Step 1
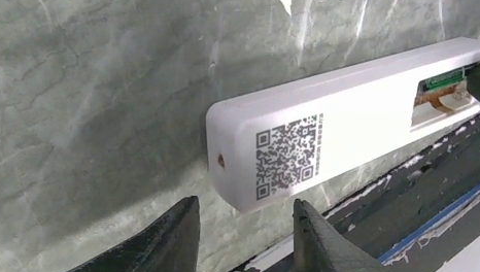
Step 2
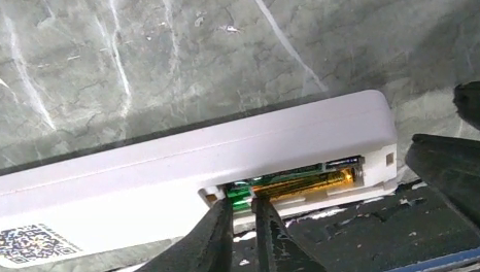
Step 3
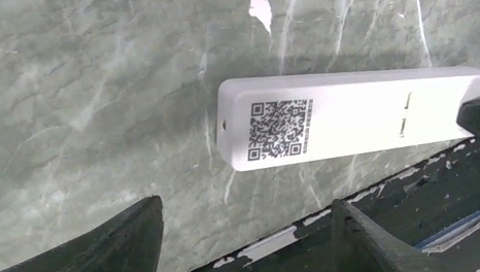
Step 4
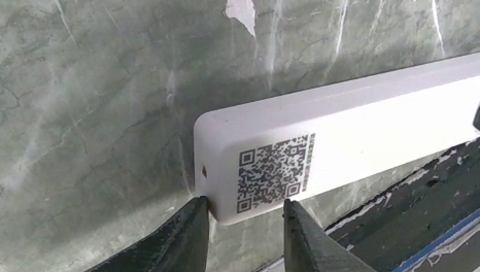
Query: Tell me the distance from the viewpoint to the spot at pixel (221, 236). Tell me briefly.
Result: About 179 mm from the camera.
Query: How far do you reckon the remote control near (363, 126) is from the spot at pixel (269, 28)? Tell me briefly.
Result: Close to 48 mm.
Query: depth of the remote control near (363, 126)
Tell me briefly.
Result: 157 mm, roughly.
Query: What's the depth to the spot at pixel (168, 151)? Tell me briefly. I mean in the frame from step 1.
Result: About 155 mm from the camera.
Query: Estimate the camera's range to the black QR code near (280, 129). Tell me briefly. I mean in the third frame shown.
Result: Roughly 185 mm.
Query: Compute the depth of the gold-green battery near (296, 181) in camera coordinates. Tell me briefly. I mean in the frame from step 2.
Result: Close to 140 mm.
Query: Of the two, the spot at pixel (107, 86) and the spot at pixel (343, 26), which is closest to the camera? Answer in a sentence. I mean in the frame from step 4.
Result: It's the spot at pixel (107, 86).
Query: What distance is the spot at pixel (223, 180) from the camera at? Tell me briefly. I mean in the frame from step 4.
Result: 139 mm or so.
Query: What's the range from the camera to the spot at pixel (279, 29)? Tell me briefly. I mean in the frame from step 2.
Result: About 126 mm from the camera.
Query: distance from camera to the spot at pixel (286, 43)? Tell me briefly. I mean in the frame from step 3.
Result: 197 mm or so.
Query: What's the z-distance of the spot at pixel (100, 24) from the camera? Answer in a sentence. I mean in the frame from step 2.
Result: It's 125 mm away.
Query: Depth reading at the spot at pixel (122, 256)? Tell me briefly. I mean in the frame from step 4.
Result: Depth: 95 mm.
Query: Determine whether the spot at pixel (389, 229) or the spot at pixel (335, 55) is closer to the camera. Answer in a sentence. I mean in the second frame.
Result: The spot at pixel (335, 55) is closest.
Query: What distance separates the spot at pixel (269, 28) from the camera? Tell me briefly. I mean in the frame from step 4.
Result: Close to 150 mm.
